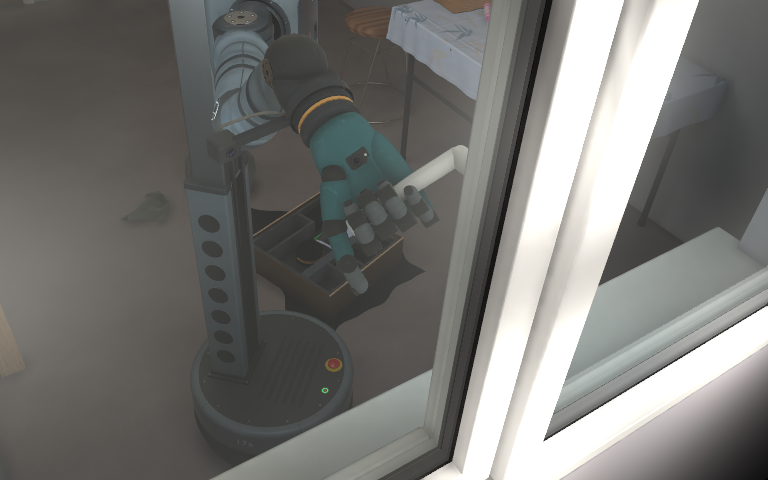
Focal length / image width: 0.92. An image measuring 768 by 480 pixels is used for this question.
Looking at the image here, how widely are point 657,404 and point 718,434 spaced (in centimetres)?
43.9

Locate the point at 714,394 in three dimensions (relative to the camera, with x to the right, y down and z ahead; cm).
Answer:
(52.0, 24.3, 112.5)

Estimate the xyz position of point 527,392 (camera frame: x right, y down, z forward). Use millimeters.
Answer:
(143, 152, 714)

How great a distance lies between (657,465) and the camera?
118.9cm

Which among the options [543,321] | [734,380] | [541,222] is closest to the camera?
[541,222]

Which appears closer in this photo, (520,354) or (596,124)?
(596,124)

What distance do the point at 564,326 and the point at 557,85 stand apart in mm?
262

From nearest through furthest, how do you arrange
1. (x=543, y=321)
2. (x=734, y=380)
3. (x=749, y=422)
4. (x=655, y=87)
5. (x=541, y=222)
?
1. (x=655, y=87)
2. (x=541, y=222)
3. (x=543, y=321)
4. (x=734, y=380)
5. (x=749, y=422)

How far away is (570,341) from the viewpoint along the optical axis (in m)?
0.685

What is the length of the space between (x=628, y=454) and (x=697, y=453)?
35.4 cm

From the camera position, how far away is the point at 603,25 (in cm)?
46.6

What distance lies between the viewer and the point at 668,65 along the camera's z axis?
50.0 centimetres

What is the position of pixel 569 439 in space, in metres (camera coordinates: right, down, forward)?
(0.230, 0.247, 0.885)

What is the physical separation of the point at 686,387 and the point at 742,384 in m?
0.253

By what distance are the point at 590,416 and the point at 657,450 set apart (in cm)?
29.4

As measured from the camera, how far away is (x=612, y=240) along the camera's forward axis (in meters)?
0.610

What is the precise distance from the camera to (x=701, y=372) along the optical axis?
100.9 centimetres

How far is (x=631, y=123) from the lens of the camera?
1.698 ft

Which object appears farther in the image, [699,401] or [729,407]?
[729,407]

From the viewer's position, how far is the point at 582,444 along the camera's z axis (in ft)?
2.933

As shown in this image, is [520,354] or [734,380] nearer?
[520,354]

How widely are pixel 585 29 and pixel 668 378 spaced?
2.151 feet

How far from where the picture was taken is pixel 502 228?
1.889ft
